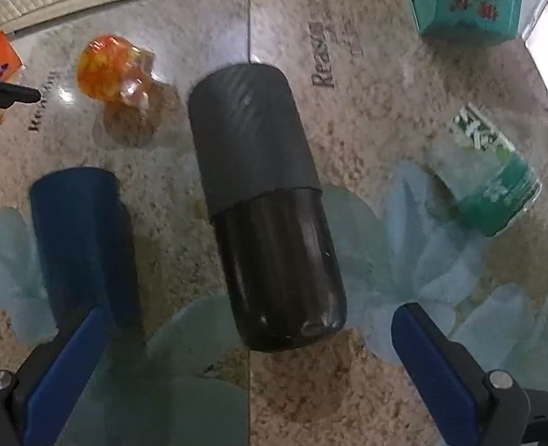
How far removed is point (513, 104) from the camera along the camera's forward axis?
270 millimetres

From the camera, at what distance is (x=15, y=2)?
4.077ft

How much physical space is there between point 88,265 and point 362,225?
0.197 meters

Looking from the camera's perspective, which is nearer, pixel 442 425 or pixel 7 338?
pixel 442 425

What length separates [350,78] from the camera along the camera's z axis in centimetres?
28.9

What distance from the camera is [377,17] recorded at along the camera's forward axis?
30.8cm

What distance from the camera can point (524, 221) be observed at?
241mm

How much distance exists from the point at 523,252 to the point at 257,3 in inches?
14.29

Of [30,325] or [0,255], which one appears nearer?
[30,325]

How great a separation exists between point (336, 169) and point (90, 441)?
1.021ft

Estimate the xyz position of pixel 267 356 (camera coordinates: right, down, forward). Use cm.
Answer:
(-0.4, 9.6, 23.5)

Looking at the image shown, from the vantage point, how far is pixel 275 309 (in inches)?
7.22

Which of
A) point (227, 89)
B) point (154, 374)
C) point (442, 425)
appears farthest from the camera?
point (154, 374)

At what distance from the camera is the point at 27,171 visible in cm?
30.0

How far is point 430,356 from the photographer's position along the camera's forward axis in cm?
8.9

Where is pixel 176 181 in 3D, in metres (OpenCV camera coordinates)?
(-0.081, -0.034, 0.278)

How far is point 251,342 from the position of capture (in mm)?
191

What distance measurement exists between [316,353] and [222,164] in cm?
14.4

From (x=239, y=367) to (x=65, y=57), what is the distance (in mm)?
408

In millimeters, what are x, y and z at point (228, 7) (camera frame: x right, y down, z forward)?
(-47, -241, 331)

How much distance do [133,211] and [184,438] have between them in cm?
19.1

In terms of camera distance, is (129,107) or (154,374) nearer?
(154,374)

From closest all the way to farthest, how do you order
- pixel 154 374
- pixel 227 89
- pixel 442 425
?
pixel 442 425
pixel 227 89
pixel 154 374
